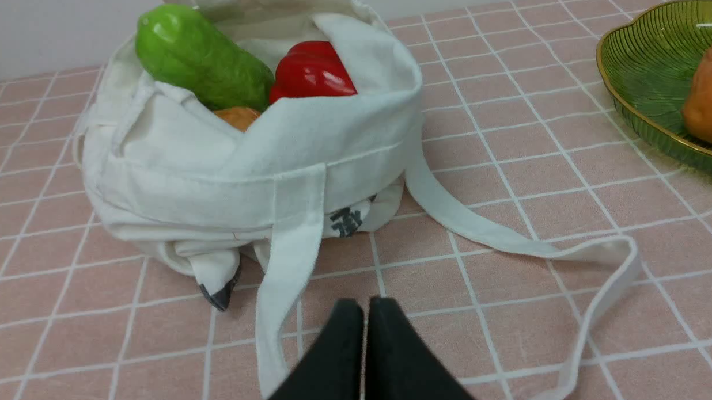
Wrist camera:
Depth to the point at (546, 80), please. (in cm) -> 44.1 cm.
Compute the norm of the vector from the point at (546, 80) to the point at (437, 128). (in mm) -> 118 mm.
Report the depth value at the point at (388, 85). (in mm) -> 259 mm.
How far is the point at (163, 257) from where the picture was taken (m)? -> 0.249 m.
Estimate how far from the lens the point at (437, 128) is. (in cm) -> 39.6 cm.
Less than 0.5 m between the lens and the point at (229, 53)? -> Yes.
